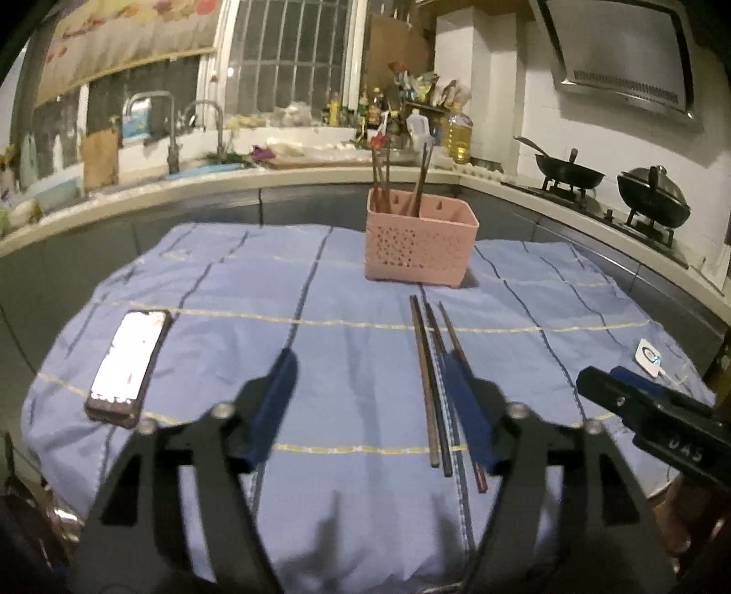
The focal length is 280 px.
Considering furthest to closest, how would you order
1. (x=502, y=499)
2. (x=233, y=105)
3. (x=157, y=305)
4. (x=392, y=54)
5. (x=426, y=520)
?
(x=392, y=54) > (x=233, y=105) > (x=157, y=305) > (x=426, y=520) > (x=502, y=499)

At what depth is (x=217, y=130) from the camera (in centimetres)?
90.5

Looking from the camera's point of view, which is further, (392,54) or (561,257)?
(392,54)

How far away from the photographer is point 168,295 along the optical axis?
0.32 metres

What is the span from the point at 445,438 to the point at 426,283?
0.25 meters

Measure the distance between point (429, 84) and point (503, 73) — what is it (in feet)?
1.40

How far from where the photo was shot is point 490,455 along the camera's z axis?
0.06 metres

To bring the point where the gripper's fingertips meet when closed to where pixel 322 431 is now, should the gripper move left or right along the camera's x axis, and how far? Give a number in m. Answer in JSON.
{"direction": "left", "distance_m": 0.039}

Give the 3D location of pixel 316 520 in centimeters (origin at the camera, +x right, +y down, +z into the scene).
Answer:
(-3.7, 16.2, 14.6)

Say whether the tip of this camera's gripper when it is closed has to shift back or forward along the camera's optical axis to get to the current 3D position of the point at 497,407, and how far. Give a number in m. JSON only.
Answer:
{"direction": "back", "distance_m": 0.057}

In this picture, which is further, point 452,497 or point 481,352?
point 481,352

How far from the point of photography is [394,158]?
101.3 centimetres

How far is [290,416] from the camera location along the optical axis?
0.21 metres

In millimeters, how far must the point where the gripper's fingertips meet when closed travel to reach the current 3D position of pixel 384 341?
179

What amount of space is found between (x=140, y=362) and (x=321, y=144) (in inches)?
47.73

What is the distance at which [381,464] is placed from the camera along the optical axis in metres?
0.19

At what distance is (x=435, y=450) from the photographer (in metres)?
0.20

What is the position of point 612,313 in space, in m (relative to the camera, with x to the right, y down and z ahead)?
(0.459, 0.046, 0.386)

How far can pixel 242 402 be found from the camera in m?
0.08

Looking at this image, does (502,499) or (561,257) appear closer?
(502,499)

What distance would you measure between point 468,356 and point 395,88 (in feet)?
4.46

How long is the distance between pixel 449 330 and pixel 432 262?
113 millimetres

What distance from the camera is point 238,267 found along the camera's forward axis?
40.0cm

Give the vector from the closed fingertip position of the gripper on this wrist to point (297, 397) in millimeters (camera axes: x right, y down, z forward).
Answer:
(-64, 61, 100)

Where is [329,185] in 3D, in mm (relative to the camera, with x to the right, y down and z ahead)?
(-118, -303, 782)

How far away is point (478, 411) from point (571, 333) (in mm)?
372

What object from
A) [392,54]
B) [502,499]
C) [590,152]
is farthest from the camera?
[392,54]
